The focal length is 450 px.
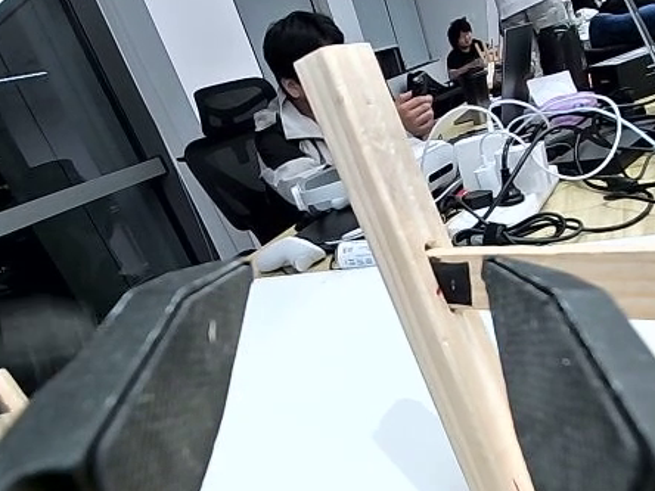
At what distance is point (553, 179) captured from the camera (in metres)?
0.593

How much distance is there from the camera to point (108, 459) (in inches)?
2.15

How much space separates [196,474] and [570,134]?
761mm

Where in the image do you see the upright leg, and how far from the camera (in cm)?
(403,289), 18.1 cm

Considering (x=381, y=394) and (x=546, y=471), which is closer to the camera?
(x=546, y=471)

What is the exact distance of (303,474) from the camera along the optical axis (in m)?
0.296

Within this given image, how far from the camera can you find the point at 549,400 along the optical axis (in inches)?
2.65

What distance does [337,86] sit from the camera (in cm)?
17.9

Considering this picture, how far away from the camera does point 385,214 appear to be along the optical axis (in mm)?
179

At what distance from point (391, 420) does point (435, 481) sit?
2.41 inches

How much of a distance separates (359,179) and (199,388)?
0.400 ft

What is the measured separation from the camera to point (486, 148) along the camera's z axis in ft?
1.958

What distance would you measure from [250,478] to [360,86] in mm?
265

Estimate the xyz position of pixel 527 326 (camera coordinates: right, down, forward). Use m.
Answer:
(0.035, 0.014, 0.076)

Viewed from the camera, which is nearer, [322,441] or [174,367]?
[174,367]

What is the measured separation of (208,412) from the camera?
80 mm

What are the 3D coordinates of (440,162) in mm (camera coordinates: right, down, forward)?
(175, -128, 677)

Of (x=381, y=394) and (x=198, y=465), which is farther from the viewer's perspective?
(x=381, y=394)
